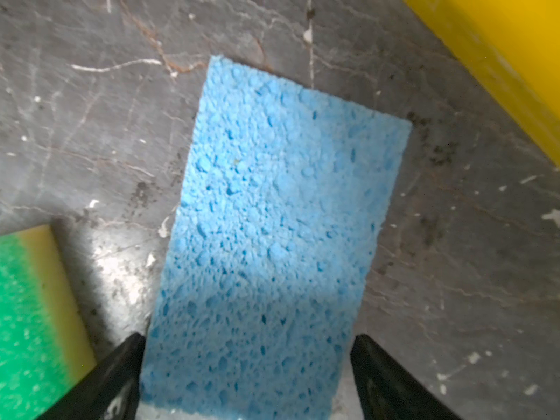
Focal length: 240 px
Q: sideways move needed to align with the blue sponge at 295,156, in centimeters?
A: 1.7 centimeters right to line up with the blue sponge at 295,156.
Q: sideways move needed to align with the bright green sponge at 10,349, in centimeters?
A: 7.7 centimeters left to line up with the bright green sponge at 10,349.
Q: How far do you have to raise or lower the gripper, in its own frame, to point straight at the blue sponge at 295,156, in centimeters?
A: The up/down offset of the blue sponge at 295,156 from the tool axis, in the gripper frame, is 6.6 centimeters up.
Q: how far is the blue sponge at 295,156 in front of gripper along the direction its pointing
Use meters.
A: Looks like 0.020 meters.
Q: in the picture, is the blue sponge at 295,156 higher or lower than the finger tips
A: In the picture, the blue sponge at 295,156 appears higher than the finger tips.
